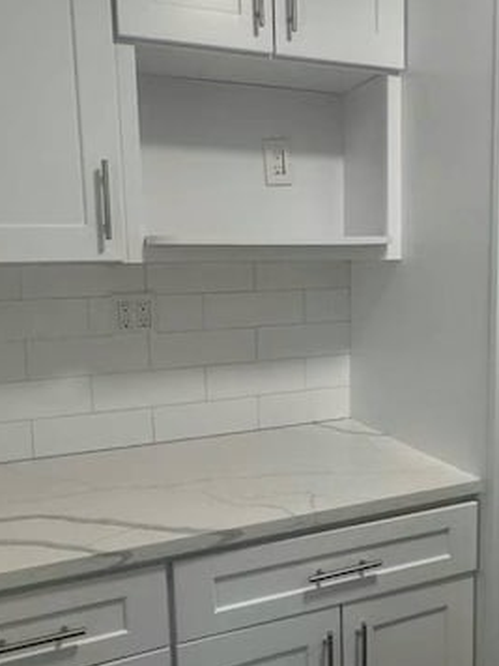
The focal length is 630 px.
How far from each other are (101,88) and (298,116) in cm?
64

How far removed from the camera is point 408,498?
1.30 m

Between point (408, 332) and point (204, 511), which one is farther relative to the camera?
point (408, 332)

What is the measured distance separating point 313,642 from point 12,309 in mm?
1081

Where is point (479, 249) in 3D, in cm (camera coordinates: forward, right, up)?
(132, 51, 18)

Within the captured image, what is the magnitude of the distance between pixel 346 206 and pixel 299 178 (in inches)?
6.4

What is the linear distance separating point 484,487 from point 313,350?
741mm

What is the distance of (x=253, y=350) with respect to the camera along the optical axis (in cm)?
189

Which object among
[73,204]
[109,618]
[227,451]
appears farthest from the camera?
[227,451]

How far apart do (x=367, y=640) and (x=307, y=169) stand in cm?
126

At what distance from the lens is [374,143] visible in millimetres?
1668

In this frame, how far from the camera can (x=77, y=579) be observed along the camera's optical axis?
1.13m

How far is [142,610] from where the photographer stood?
3.84ft

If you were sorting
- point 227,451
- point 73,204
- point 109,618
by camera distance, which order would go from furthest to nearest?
point 227,451
point 73,204
point 109,618

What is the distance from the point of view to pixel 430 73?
1.47 m

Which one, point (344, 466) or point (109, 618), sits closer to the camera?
point (109, 618)

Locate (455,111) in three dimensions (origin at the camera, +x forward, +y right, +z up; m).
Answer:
(1.38, 0.47, 0.50)

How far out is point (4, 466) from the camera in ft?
5.49

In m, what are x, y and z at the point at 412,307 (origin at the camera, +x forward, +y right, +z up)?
(1.60, 0.44, 0.06)

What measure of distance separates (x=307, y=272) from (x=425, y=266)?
47cm

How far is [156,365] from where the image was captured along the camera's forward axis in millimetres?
1802

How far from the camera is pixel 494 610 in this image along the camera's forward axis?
136cm

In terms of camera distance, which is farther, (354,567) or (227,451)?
(227,451)
